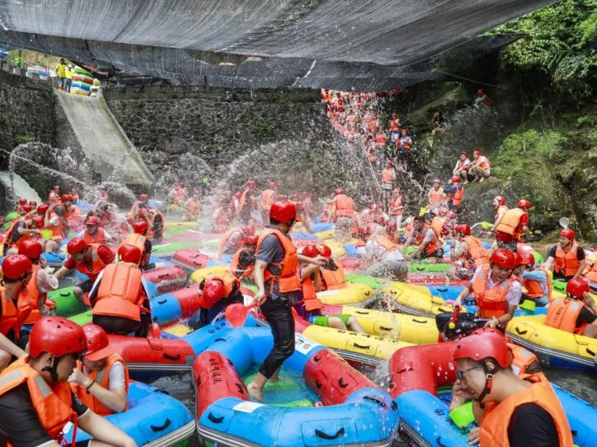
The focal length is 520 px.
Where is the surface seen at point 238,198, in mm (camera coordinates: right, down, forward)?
(-2060, -858, 17892)

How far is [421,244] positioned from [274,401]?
235 inches

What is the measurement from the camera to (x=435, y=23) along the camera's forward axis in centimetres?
593

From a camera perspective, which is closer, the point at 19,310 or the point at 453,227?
the point at 19,310

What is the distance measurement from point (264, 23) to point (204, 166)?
15.4 metres

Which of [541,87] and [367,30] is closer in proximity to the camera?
[367,30]

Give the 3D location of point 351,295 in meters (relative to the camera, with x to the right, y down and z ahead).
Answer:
(0.71, 0.97, 7.04)

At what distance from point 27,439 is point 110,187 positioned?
17271 mm

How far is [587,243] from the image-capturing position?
41.6ft

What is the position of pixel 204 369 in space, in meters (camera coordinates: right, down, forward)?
(-0.77, 1.20, 4.32)

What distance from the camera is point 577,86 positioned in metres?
14.5

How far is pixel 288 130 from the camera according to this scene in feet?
65.4

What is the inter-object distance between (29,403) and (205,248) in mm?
9104

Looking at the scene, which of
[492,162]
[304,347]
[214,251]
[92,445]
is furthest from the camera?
[492,162]

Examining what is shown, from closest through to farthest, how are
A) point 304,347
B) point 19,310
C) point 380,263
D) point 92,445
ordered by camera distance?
point 92,445 < point 19,310 < point 304,347 < point 380,263

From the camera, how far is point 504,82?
16687mm

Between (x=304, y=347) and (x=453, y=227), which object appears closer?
(x=304, y=347)

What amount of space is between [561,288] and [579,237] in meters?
6.09

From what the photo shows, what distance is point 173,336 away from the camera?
18.4ft

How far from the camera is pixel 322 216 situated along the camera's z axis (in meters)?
16.4

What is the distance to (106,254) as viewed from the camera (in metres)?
5.70

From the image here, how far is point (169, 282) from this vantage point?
812cm

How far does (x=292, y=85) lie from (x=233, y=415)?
20.0ft
